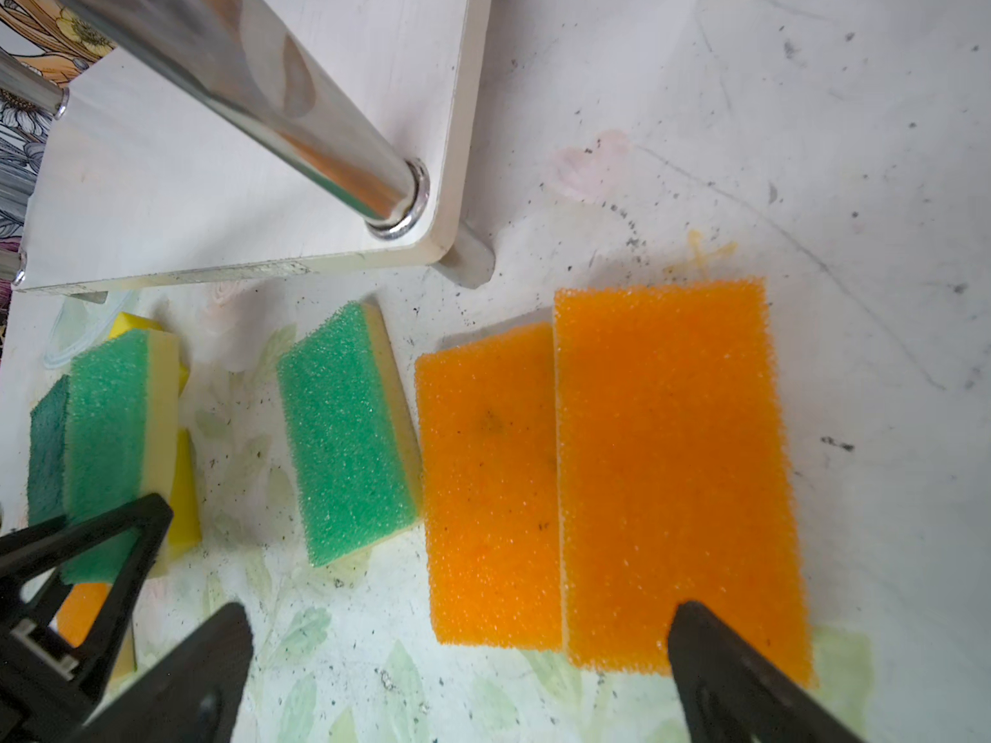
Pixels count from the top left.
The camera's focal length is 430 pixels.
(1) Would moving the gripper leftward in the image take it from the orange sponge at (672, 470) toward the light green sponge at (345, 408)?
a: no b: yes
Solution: b
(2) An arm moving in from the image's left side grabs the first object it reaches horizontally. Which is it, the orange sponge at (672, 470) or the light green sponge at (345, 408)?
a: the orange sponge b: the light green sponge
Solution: b
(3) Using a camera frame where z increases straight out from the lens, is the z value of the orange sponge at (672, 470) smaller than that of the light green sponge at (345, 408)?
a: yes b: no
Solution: a
